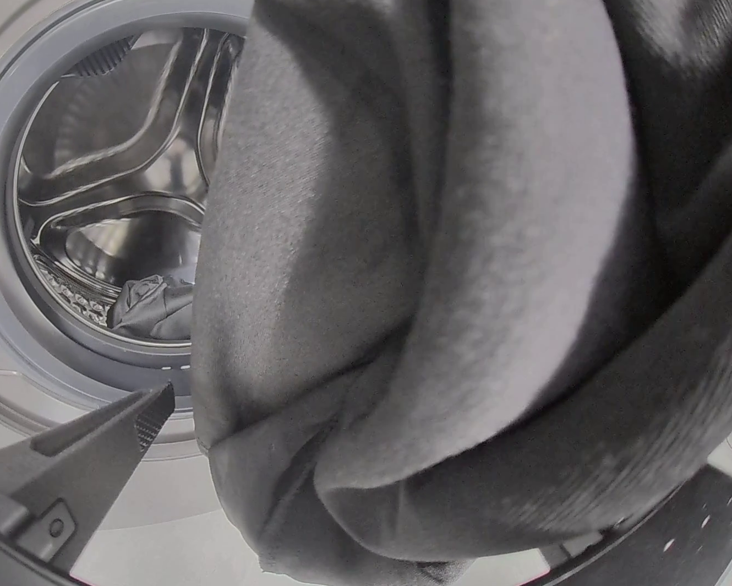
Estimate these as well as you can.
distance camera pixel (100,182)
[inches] 10.4 in
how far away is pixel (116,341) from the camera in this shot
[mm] 205 mm
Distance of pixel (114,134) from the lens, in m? 0.245 m
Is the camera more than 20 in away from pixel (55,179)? no
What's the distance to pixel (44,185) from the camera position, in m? 0.213 m
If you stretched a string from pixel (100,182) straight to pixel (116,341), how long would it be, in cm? 24.4 cm
